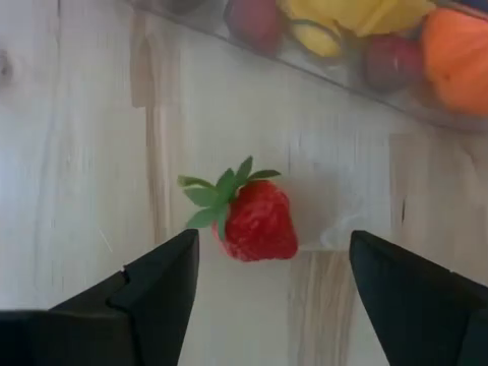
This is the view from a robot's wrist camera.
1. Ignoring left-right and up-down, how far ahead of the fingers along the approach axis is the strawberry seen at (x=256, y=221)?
1.4 cm
